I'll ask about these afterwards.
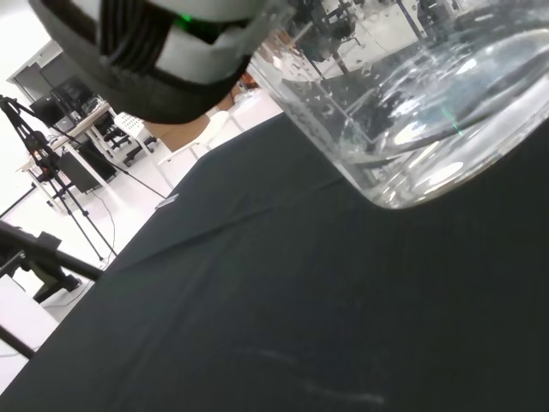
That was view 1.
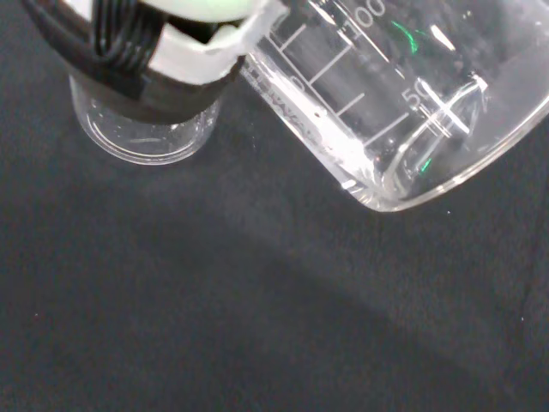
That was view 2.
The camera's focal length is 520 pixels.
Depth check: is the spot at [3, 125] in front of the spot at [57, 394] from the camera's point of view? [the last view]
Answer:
no
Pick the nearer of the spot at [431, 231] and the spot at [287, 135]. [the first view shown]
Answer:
the spot at [431, 231]
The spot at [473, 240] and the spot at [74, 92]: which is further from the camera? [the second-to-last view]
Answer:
the spot at [74, 92]
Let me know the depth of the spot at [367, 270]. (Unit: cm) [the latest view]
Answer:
24.7 centimeters
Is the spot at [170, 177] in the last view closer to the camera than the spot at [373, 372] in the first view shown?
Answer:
yes
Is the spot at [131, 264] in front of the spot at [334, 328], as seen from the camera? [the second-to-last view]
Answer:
no
